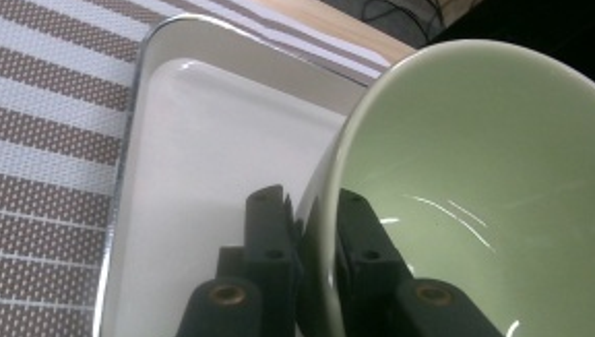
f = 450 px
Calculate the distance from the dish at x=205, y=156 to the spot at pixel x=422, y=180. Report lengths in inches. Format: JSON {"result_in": 3.2}
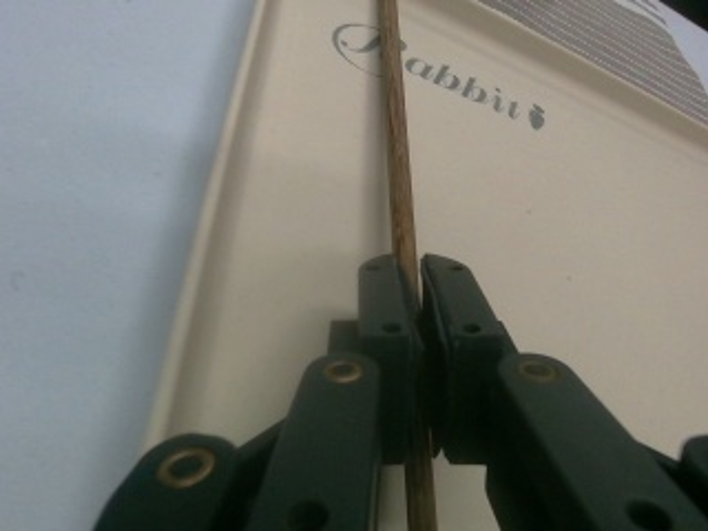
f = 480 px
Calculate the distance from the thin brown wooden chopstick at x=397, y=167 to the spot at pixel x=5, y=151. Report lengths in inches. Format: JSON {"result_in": 3.8}
